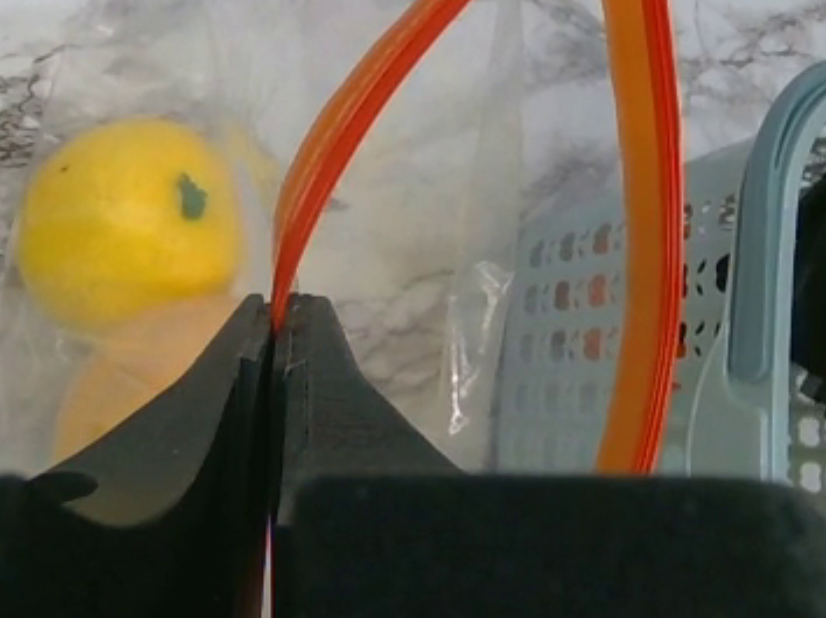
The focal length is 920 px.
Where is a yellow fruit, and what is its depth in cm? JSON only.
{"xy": [127, 225], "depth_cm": 29.7}
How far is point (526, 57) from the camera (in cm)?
47.9
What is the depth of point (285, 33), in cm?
41.8
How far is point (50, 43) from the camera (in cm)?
36.4
